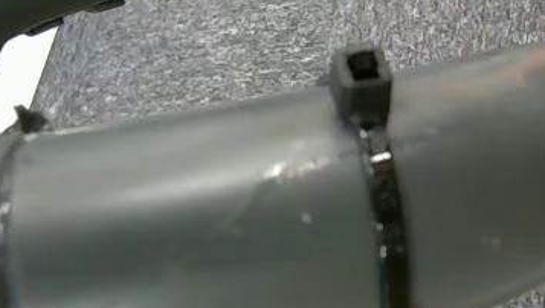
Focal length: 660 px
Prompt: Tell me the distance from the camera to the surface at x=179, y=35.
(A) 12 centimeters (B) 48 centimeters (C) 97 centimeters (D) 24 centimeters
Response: (C)

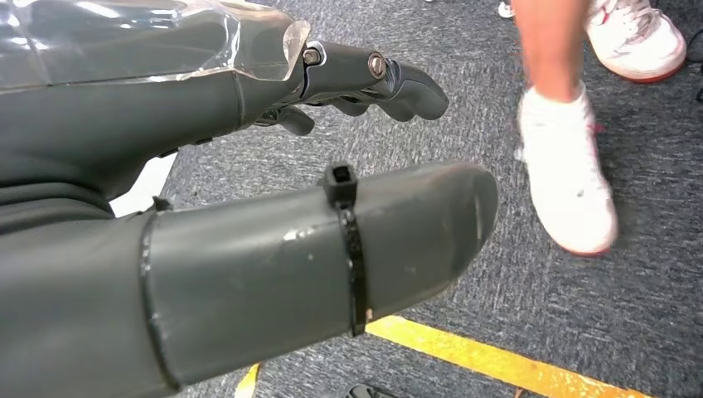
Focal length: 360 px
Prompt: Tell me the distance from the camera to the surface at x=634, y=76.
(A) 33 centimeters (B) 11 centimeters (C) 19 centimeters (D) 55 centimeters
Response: (D)

